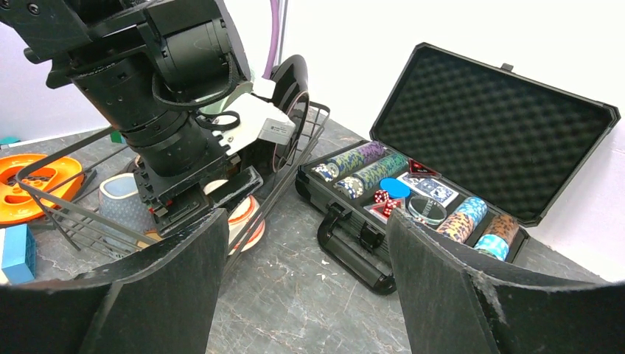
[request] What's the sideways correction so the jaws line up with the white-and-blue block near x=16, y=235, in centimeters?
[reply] left 33.9 centimeters
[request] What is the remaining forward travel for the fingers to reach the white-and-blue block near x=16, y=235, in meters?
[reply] approximately 0.098 meters
